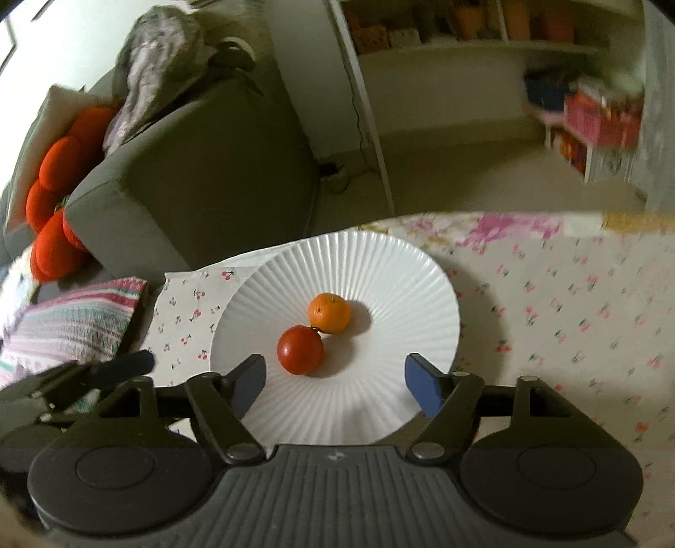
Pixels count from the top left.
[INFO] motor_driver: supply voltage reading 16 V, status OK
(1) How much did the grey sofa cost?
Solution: I can't tell the sofa's price from a photo.
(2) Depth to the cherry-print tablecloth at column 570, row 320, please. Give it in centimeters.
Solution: 22.3
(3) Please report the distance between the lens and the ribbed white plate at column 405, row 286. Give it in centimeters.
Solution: 26.4
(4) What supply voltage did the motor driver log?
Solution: The motor driver logged a supply voltage of 16 V.
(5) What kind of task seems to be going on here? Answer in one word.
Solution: Grasping
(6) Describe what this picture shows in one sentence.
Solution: A black gripper faces a ribbed white plate holding a small orange fruit and a red tomato on a patterned tablecloth, with a grey sofa and shelves in the background.
